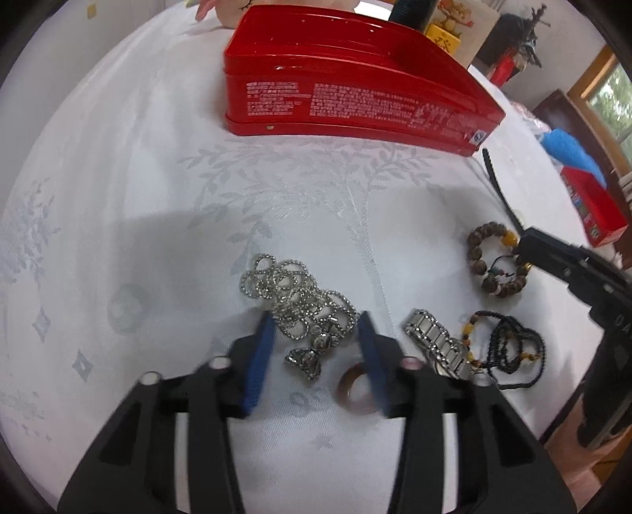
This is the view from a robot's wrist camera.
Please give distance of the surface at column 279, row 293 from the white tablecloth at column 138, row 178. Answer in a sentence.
The surface at column 279, row 293 and the white tablecloth at column 138, row 178 sit about 13.7 centimeters from each other.
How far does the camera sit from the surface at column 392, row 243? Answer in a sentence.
The depth at the surface at column 392, row 243 is 15.0 centimeters.
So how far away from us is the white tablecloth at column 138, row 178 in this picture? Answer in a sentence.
The z-distance from the camera to the white tablecloth at column 138, row 178 is 13.7 centimeters.
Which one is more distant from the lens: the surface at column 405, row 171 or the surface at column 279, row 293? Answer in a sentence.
Comparing how far the surface at column 405, row 171 and the surface at column 279, row 293 are from the camera, the farther is the surface at column 405, row 171.
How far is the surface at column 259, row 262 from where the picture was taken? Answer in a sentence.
Relative to the camera, the surface at column 259, row 262 sits at a depth of 13.2 centimeters.
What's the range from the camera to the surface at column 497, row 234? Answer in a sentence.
By my estimate, the surface at column 497, row 234 is 17.0 centimeters from the camera.
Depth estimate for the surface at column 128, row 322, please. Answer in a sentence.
The estimated depth of the surface at column 128, row 322 from the camera is 10.6 centimeters.
